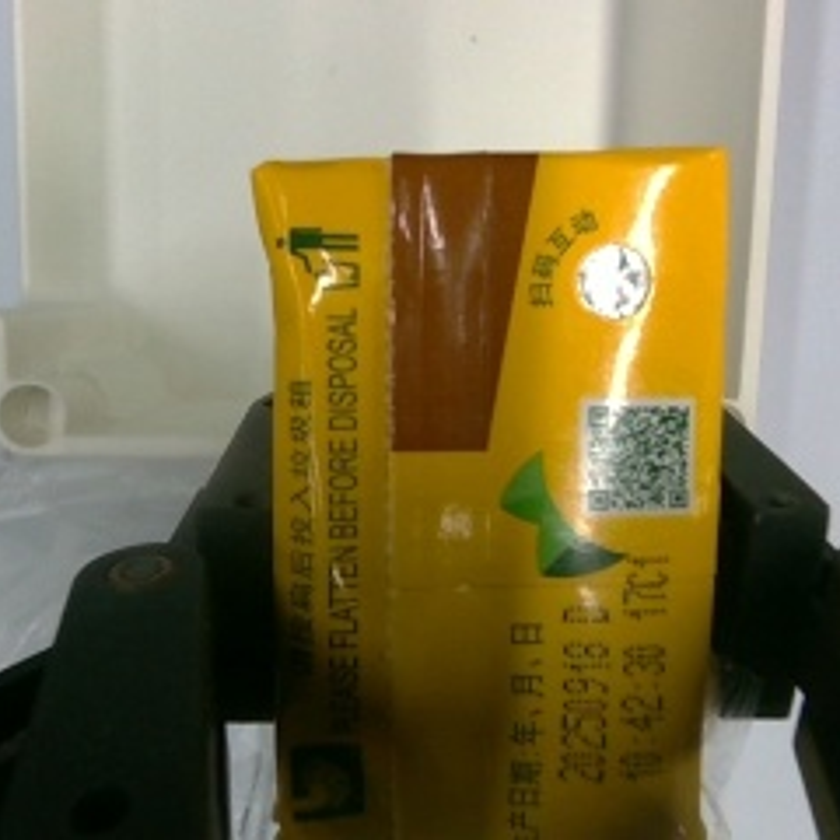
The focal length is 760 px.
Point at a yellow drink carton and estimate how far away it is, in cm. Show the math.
Position in the image: (491, 488)
Endpoints: (274, 493), (719, 493)
Size in pixels = 719 - 274 = 445 px
True size ~ 4.3 cm
Depth = focal length * true size / size in pixels = 760 * 4.3 / 445 = 7.3 cm
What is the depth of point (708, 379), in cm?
7.2
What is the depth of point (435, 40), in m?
0.26
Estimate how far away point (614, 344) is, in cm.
7.0
